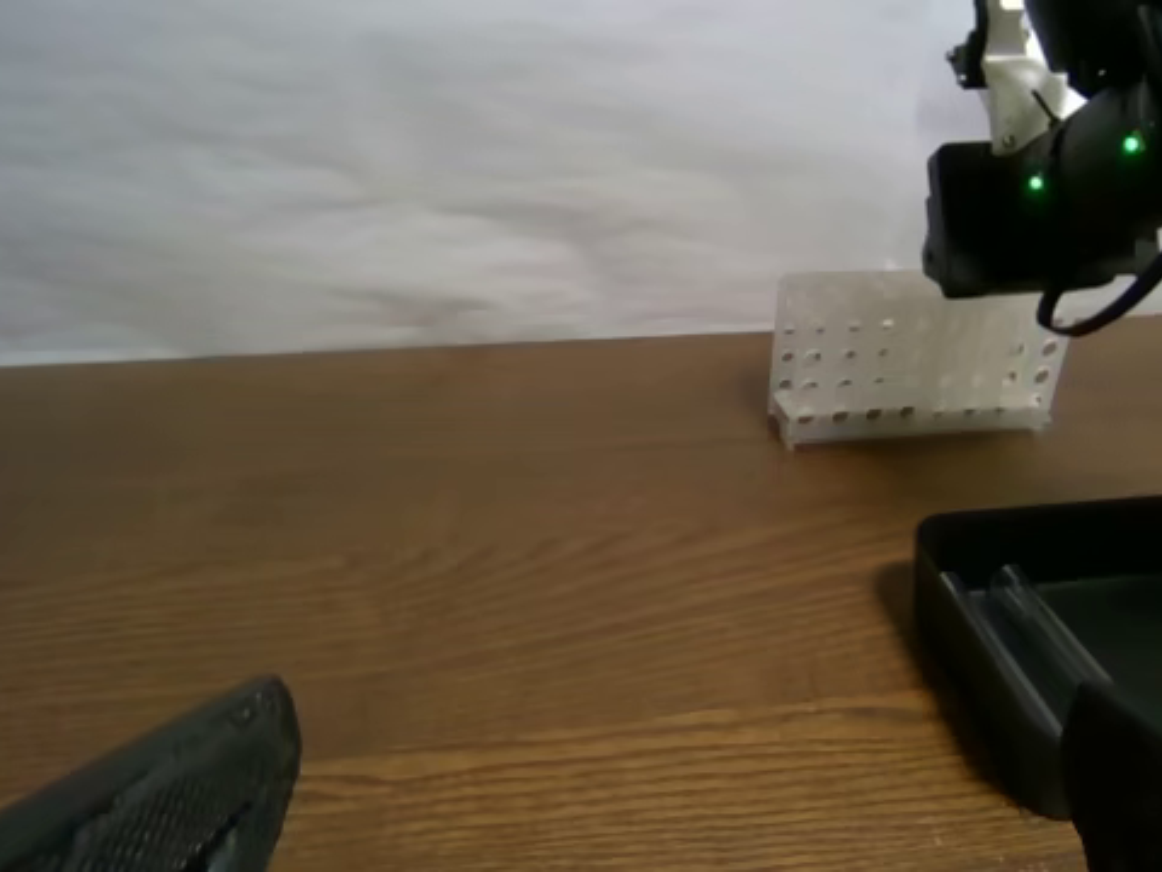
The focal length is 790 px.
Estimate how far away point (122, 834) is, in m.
0.068
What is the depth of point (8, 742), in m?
0.290
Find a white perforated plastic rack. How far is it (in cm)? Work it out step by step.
Position in the image: (901, 362)
Opposite edges: (774, 360), (1064, 351)
Size in pixels = √((1064 - 774)² + (360 - 351)²) = 290 px
Actual size ≈ 18.2 cm
Depth = focal length · actual size / size in pixels = 790 · 18.2 / 290 = 49.6 cm
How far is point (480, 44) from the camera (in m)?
0.505
